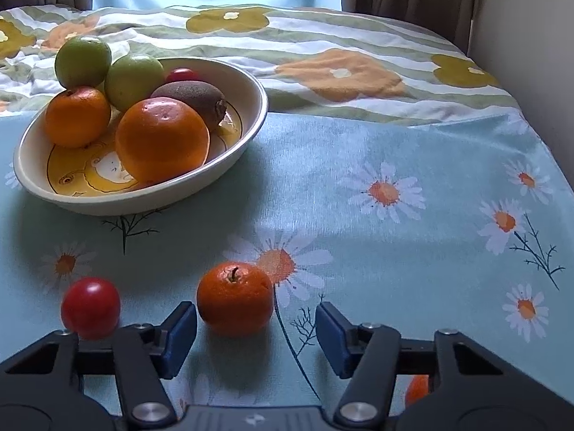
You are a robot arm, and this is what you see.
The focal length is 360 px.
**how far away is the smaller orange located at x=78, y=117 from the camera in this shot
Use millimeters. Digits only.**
246

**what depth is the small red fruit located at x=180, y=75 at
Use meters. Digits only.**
0.288

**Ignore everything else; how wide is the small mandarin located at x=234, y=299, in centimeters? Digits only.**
3.6

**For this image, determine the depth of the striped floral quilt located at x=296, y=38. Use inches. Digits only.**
34.5

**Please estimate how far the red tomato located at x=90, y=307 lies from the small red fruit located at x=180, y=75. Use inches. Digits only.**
8.6

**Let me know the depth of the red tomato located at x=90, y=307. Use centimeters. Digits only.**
15.7

